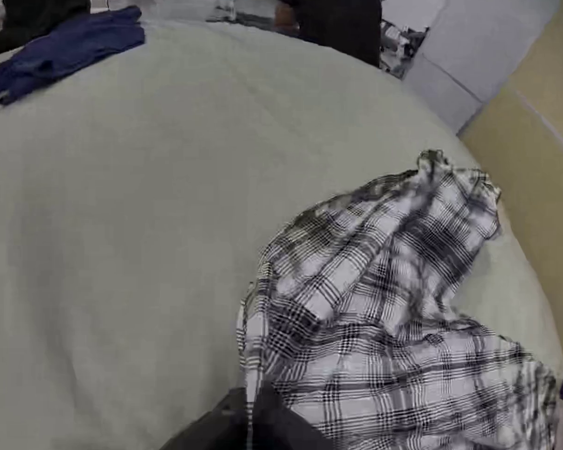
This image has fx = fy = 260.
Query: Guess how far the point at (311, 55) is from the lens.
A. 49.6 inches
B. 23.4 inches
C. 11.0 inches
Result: B. 23.4 inches
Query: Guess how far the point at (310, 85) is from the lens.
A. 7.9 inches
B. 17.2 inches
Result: B. 17.2 inches
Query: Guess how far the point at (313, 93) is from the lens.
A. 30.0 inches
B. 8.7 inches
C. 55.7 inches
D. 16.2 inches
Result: D. 16.2 inches
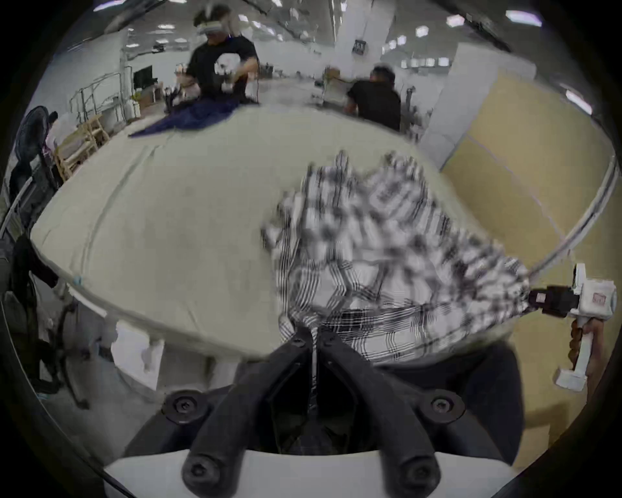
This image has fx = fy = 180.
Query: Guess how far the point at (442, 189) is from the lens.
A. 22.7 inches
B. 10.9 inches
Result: A. 22.7 inches
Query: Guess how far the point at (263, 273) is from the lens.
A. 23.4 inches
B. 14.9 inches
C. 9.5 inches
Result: C. 9.5 inches
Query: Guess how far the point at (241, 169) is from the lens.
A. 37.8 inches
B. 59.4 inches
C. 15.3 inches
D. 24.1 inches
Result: C. 15.3 inches
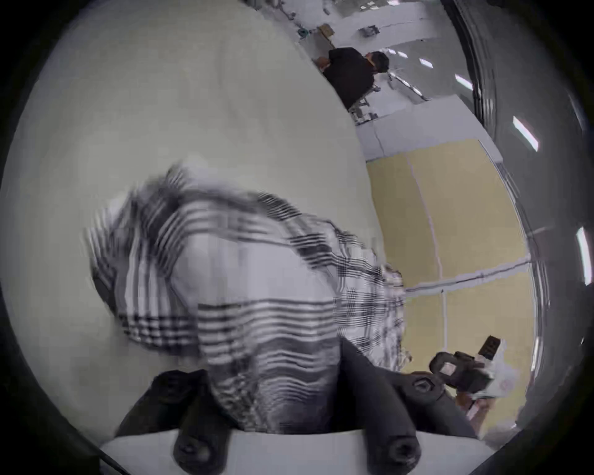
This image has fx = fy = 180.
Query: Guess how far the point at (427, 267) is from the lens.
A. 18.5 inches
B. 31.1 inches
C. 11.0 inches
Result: B. 31.1 inches
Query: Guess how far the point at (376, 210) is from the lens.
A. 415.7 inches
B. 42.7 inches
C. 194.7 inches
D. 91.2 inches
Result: B. 42.7 inches
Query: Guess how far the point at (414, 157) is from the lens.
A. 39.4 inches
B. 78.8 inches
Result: A. 39.4 inches
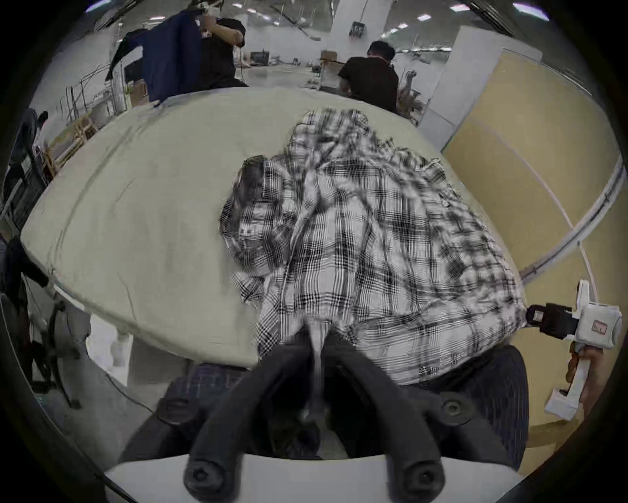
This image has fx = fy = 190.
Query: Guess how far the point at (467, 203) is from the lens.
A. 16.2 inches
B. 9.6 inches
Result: A. 16.2 inches
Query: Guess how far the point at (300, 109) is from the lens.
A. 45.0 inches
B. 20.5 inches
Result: B. 20.5 inches
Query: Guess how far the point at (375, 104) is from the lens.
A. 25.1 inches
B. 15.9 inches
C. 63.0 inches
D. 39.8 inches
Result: D. 39.8 inches
